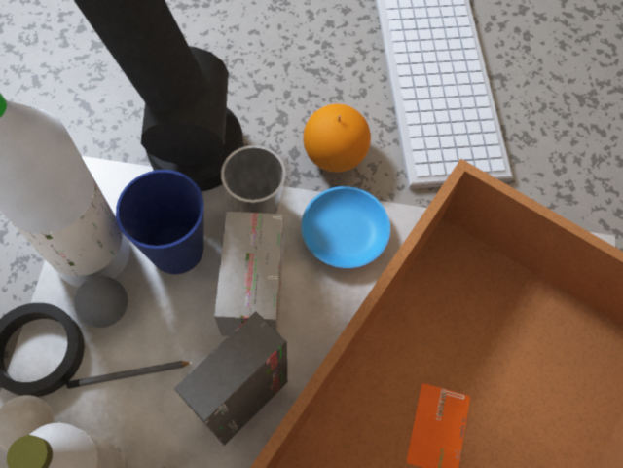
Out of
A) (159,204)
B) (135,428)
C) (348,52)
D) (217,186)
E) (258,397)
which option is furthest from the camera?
(348,52)

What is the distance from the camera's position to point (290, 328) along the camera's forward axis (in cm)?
74.9

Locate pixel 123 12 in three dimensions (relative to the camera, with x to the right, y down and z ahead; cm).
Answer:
(-16.1, -18.9, 56.5)

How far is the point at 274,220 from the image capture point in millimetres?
718

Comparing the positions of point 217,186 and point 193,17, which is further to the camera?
point 193,17

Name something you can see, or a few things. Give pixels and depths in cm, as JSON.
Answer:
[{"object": "bowl", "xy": [346, 227], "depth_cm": 79.7}, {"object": "card", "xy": [438, 428], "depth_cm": 70.5}, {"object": "box", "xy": [249, 269], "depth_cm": 69.5}, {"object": "ball", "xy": [100, 301], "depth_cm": 69.9}]

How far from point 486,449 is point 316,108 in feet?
1.521

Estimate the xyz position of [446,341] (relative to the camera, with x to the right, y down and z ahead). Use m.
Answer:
(0.152, 0.121, 0.745)

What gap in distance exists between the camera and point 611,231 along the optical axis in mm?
810

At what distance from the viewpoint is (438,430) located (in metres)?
0.704

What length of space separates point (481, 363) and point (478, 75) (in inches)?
15.06

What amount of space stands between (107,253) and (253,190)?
7.63 inches

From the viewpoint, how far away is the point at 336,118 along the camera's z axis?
0.774 metres

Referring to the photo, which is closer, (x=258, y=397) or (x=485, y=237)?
(x=258, y=397)

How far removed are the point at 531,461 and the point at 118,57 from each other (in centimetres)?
58.4

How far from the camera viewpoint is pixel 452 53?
2.925 feet

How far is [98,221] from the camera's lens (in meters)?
0.664

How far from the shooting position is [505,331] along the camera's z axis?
2.466ft
